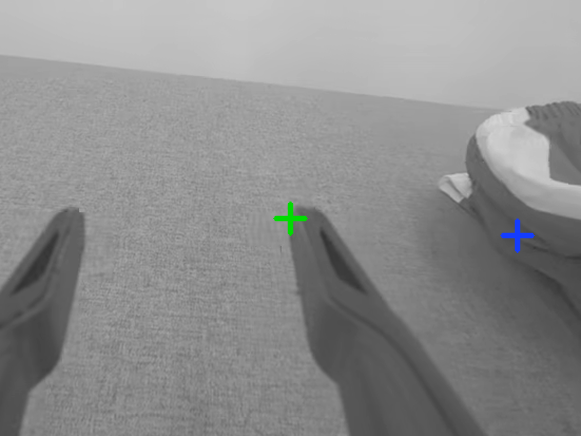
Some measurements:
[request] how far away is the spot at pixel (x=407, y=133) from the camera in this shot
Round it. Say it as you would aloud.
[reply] forty-one centimetres
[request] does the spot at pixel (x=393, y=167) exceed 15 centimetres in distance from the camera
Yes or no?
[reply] yes
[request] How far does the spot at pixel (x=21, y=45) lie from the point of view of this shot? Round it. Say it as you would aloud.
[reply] fifty-six centimetres
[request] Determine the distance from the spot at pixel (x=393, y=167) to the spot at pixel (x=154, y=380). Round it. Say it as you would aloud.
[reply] twenty-two centimetres
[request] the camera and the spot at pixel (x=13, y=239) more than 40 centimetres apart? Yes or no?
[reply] no
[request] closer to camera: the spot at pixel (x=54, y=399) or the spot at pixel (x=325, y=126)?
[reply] the spot at pixel (x=54, y=399)
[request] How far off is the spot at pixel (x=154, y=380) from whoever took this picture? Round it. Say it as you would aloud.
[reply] nineteen centimetres
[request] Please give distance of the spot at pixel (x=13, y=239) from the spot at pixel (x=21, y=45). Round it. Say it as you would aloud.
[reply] forty-five centimetres
